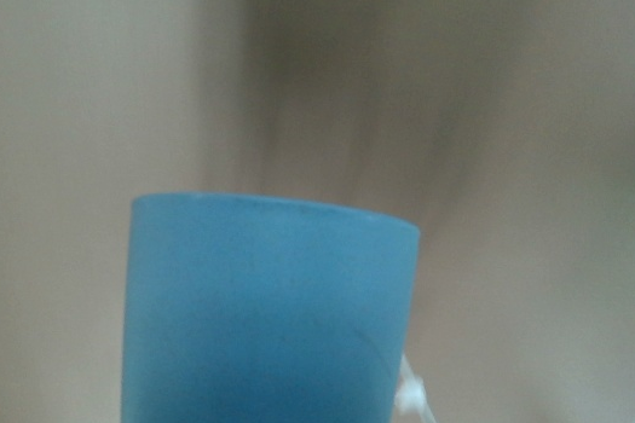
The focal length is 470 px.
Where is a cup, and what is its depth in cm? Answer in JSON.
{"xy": [269, 303], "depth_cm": 9.4}
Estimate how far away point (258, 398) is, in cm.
9.7
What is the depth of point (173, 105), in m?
0.360
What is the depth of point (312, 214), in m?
0.093
